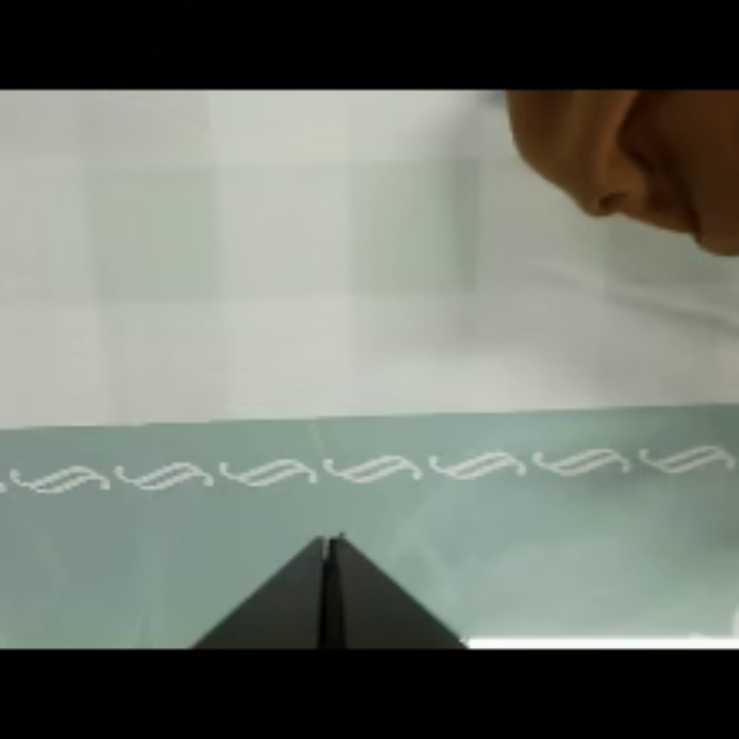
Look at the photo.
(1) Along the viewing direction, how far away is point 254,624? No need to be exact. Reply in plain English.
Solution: Point 254,624 lies at roughly 5 in from the camera.
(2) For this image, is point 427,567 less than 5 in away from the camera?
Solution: no
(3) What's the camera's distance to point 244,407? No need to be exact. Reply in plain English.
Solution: The range from the camera to point 244,407 is 10 in.
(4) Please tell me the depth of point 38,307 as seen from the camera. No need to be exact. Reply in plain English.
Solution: The z-distance from the camera to point 38,307 is 10 in.
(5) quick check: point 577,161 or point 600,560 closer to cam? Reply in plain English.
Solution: Between point 577,161 and point 600,560, the one closer to the camera is point 577,161.
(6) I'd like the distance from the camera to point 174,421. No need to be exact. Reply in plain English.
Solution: The camera sees point 174,421 at a depth of 10 in.
